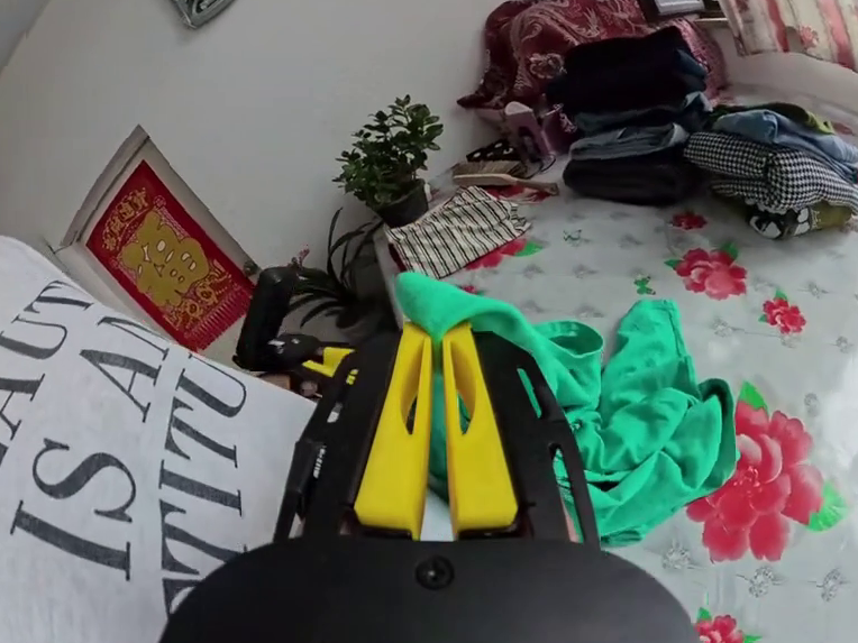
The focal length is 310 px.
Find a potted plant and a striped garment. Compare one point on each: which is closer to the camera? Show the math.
Potted plant: at (385, 158), depth ≈ 95.6 cm
Striped garment: at (467, 226), depth ≈ 82.9 cm
Depths: 82.9 < 95.6
Answer: striped garment
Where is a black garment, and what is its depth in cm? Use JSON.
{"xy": [663, 177], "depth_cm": 55.2}
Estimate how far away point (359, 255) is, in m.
1.37
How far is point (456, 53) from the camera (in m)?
1.09
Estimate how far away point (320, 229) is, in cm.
141.8
